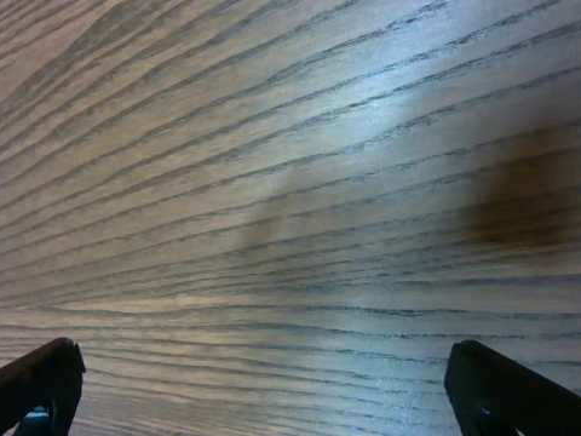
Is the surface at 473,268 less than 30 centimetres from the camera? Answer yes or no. Yes
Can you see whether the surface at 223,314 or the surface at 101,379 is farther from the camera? The surface at 101,379
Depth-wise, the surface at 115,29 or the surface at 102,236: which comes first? The surface at 115,29
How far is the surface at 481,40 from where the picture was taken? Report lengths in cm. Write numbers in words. Eleven centimetres
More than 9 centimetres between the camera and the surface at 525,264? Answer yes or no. Yes
